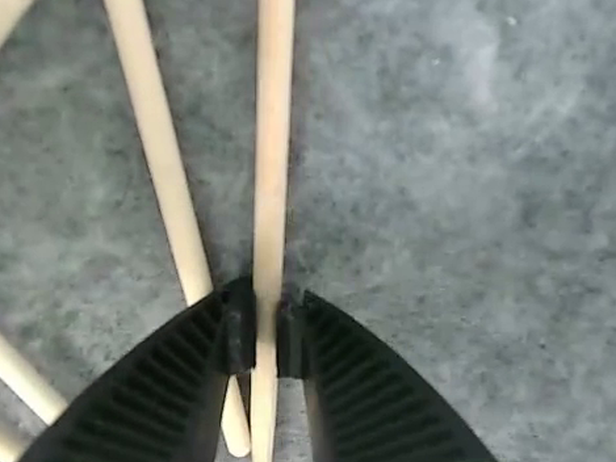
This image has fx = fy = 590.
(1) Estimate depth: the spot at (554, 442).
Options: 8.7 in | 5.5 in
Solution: 5.5 in
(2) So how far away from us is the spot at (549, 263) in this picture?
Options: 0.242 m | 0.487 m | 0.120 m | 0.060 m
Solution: 0.120 m
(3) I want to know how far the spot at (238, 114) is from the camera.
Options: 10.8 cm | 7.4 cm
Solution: 10.8 cm
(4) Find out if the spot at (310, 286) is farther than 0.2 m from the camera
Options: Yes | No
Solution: No
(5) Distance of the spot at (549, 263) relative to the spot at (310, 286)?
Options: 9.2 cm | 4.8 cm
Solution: 4.8 cm
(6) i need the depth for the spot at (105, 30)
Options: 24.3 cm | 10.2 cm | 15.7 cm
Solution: 10.2 cm
